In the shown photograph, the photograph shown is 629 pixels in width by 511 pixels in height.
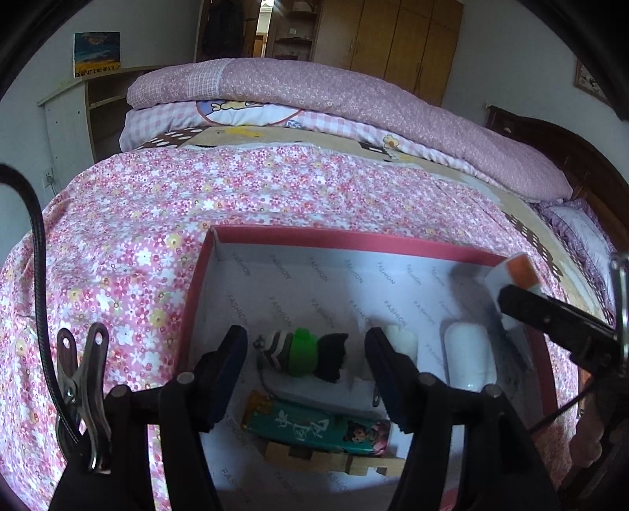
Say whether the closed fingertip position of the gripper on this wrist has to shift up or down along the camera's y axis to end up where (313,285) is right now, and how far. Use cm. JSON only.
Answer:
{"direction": "up", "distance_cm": 2.4}

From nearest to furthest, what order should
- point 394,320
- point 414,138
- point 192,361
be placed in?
point 192,361 < point 394,320 < point 414,138

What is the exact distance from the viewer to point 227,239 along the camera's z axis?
147 mm

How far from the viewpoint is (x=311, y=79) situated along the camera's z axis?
483 millimetres

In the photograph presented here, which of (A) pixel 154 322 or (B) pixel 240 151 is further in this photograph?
(B) pixel 240 151

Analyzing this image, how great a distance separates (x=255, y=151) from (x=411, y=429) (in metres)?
0.330

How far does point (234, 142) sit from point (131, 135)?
385 mm

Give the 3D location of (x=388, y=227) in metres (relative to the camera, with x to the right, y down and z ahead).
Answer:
(0.093, -0.045, 0.251)

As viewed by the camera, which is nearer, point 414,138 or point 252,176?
point 252,176

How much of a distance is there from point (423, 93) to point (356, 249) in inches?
120.44

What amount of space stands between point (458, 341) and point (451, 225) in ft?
0.701

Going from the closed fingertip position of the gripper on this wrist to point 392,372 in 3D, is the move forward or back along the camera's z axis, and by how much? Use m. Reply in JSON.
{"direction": "back", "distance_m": 0.052}

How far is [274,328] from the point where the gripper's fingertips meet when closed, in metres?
0.019

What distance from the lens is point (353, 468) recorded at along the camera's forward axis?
3.51 inches

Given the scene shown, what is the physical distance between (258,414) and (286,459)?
0.027 m

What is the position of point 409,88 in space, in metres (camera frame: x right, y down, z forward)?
(1.200, -2.059, 1.981)

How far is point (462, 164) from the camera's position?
0.618 m

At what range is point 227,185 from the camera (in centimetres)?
26.0

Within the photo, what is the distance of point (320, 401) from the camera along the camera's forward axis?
0.117 metres

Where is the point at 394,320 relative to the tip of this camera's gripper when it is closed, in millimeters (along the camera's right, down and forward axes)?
(62, 1, 24)

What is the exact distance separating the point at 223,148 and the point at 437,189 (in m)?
0.379

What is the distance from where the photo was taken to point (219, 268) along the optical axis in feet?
0.511

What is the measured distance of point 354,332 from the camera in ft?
0.476

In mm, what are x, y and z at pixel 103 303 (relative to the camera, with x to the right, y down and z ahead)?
(-132, 23, 117)

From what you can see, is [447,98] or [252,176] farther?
[447,98]

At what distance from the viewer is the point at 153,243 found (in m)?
0.156

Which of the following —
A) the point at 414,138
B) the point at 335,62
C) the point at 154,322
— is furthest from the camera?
the point at 335,62
